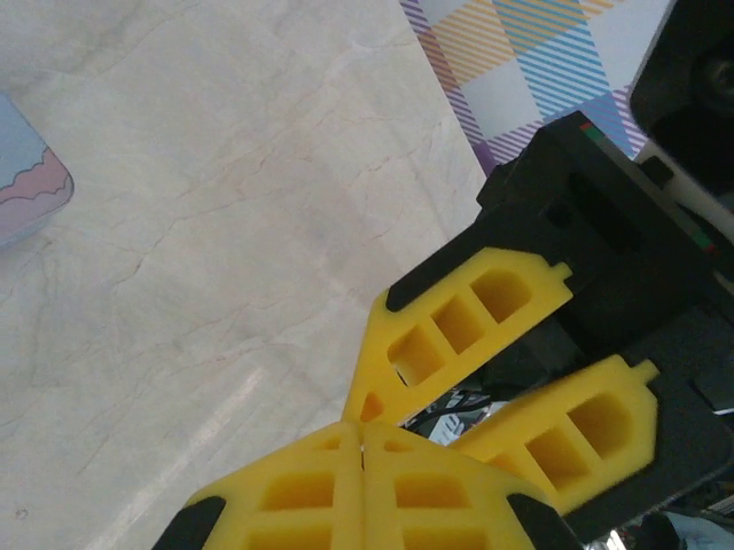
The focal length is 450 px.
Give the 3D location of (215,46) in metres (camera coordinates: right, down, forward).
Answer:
(-0.122, -0.193, 0.375)

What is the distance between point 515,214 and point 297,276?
315 millimetres

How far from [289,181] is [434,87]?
275 millimetres

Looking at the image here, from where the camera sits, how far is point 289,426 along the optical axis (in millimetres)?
385

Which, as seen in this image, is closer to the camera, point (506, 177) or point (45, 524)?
point (506, 177)

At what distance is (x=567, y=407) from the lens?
0.302 ft

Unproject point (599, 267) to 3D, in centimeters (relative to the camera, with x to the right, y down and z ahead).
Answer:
(5.5, -0.2, 10.3)

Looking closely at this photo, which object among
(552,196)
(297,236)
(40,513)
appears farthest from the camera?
(297,236)

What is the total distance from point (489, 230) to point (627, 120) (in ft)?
1.854

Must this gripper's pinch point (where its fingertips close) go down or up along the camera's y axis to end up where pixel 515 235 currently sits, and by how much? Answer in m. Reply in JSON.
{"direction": "up", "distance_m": 0.045}

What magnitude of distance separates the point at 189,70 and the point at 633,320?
36.7 cm

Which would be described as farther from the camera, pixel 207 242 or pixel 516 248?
pixel 207 242

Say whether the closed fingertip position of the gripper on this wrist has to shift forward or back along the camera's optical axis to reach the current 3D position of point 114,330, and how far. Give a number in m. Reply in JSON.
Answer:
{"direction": "forward", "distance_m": 0.210}

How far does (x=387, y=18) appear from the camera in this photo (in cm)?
52.7

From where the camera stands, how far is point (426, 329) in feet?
0.330

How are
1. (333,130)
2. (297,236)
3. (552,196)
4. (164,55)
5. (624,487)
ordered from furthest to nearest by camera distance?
(333,130) > (297,236) > (164,55) > (552,196) > (624,487)

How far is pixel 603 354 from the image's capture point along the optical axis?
0.119m

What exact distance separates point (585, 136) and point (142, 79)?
0.330 m

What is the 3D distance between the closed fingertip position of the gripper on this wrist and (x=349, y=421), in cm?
0.7

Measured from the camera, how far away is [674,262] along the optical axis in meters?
0.097

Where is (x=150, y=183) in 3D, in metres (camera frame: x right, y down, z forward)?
(-0.154, -0.068, 0.329)

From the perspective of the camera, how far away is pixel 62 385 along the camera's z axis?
0.918ft

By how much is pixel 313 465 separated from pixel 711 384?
7.9 cm

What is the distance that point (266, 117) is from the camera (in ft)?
1.319

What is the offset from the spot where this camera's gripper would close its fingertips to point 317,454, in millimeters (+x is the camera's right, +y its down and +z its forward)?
(-8, -5, -18)

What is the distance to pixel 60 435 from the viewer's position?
0.276 m
